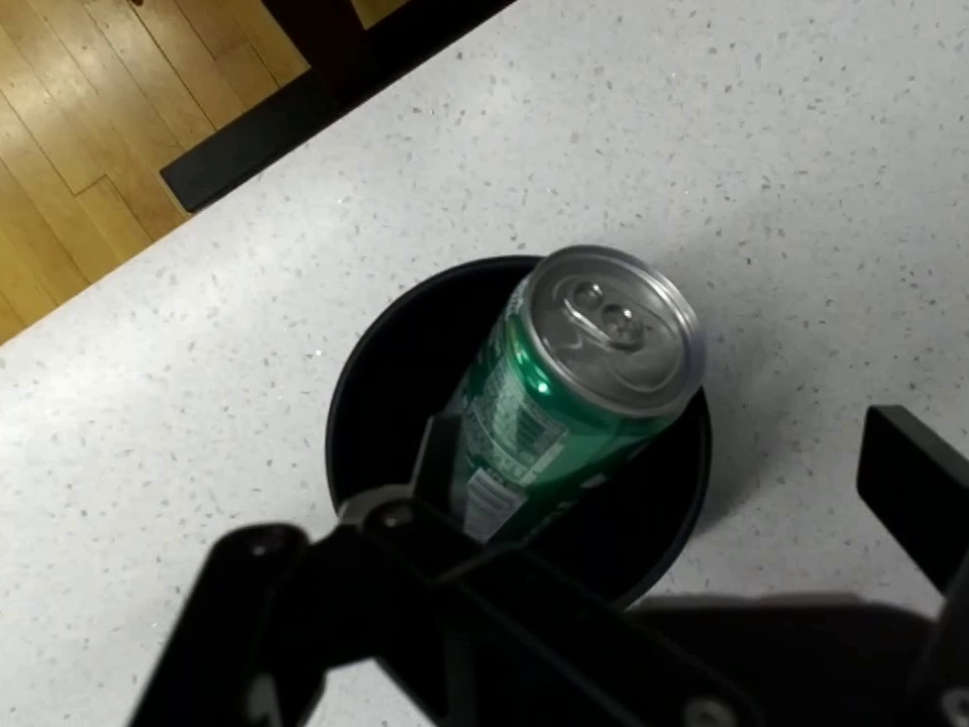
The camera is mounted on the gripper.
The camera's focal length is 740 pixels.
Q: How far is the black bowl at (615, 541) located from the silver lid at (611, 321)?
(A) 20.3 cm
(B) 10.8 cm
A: B
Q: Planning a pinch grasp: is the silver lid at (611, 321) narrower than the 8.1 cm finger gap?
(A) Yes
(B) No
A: A
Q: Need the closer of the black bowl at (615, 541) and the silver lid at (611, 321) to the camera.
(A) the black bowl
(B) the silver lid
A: B
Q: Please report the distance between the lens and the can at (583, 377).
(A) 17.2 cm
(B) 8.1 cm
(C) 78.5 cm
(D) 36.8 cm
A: A
